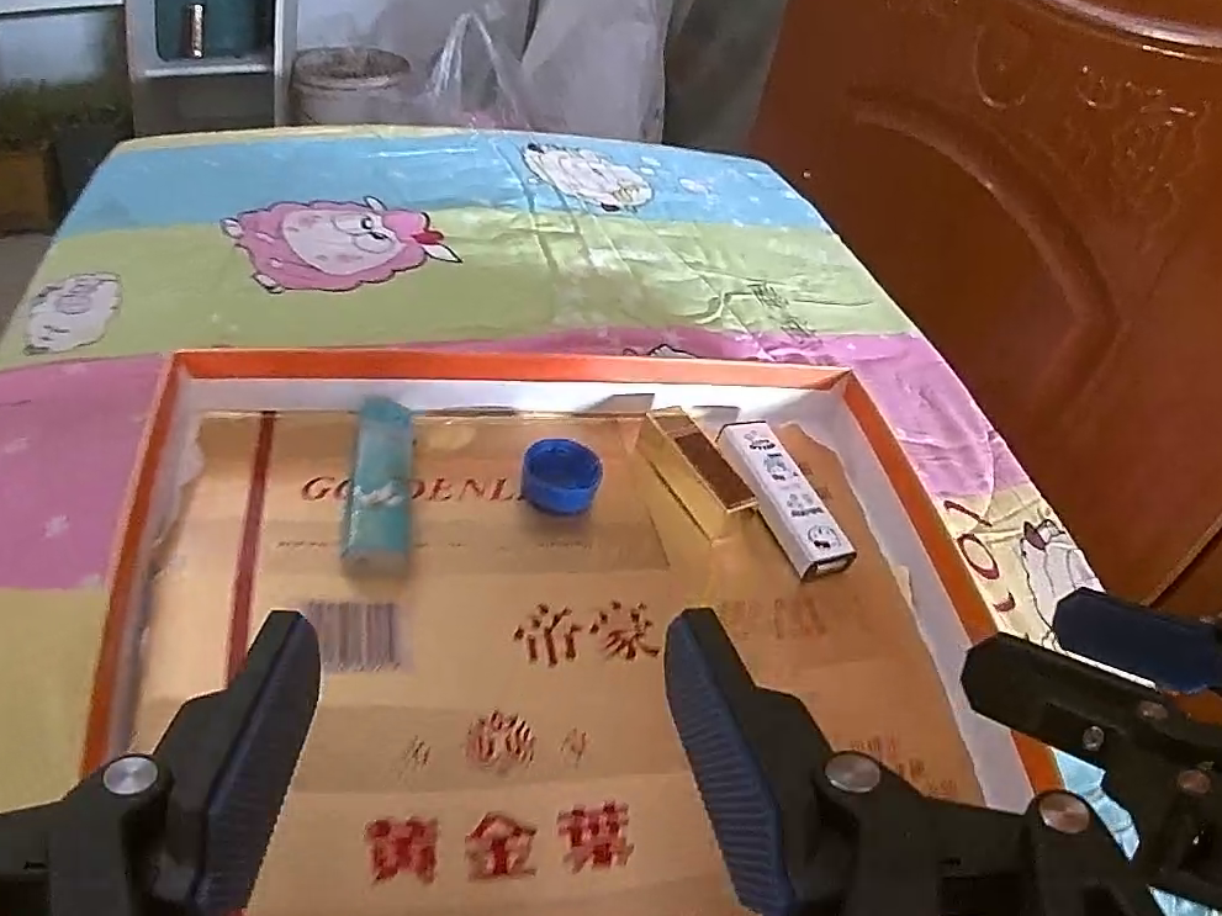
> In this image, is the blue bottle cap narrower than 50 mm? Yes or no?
Yes.
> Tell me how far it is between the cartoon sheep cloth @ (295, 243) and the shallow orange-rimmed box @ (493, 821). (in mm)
323
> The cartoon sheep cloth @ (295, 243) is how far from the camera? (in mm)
407
